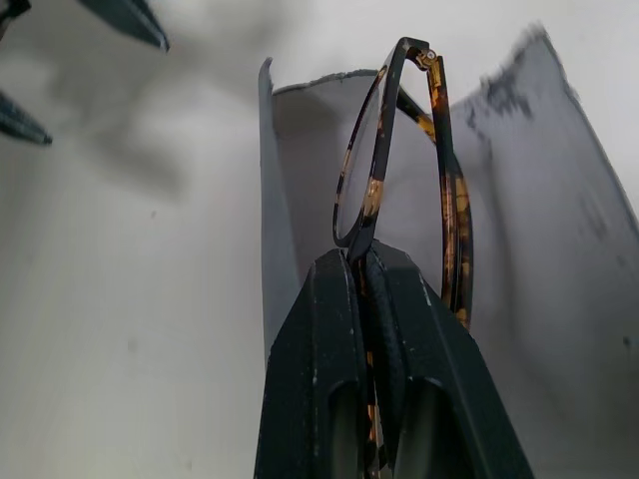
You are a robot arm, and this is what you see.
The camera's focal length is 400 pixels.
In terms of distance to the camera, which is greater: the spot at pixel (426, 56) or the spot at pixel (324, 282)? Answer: The spot at pixel (426, 56)
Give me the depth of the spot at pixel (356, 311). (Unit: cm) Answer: 6.9 cm
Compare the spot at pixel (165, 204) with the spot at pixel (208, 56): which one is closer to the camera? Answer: The spot at pixel (165, 204)
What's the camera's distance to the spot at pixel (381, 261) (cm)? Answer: 7.8 cm
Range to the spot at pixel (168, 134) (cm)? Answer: 19.1 cm
